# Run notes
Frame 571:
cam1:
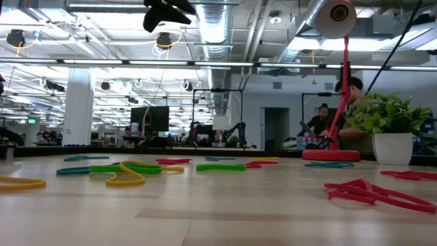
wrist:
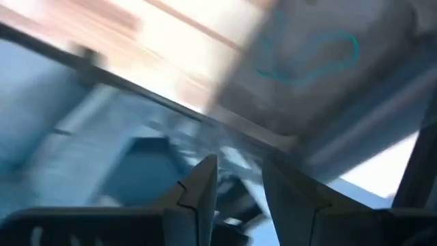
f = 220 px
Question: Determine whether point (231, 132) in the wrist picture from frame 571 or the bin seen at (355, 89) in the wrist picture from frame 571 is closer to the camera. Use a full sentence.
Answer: From the camera's viewpoint, the closer of point (231, 132) in the wrist picture from frame 571 and the bin seen at (355, 89) in the wrist picture from frame 571 is the bin seen at (355, 89) in the wrist picture from frame 571.

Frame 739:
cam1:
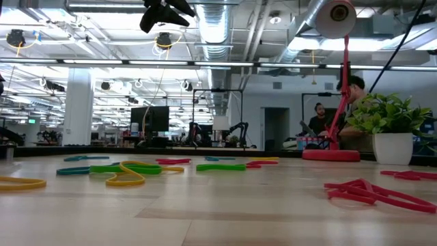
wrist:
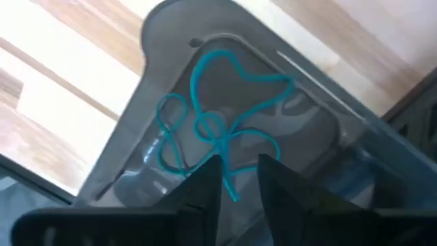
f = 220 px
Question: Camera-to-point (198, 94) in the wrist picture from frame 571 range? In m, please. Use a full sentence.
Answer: The z-distance from the camera to point (198, 94) in the wrist picture from frame 571 is 0.272 metres.

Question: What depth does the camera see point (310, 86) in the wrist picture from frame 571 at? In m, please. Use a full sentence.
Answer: Seen from the camera, point (310, 86) in the wrist picture from frame 571 lies at a depth of 0.243 metres.

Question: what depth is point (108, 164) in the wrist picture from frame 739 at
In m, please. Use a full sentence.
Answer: Measured from the camera, point (108, 164) in the wrist picture from frame 739 is 0.196 metres away.

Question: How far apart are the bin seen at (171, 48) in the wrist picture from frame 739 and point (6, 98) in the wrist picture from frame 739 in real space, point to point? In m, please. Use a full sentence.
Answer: The straight-line distance between the bin seen at (171, 48) in the wrist picture from frame 739 and point (6, 98) in the wrist picture from frame 739 is 0.148 metres.

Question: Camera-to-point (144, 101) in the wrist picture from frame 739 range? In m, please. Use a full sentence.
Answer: In camera coordinates, point (144, 101) in the wrist picture from frame 739 has a depth of 0.170 metres.

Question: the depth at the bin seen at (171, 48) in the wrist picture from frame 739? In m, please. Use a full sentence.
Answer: From the look of it, the bin seen at (171, 48) in the wrist picture from frame 739 is 0.153 metres from the camera.

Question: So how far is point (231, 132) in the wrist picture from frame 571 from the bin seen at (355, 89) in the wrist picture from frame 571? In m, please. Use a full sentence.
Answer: Going straight from point (231, 132) in the wrist picture from frame 571 to the bin seen at (355, 89) in the wrist picture from frame 571 covers 0.151 metres.

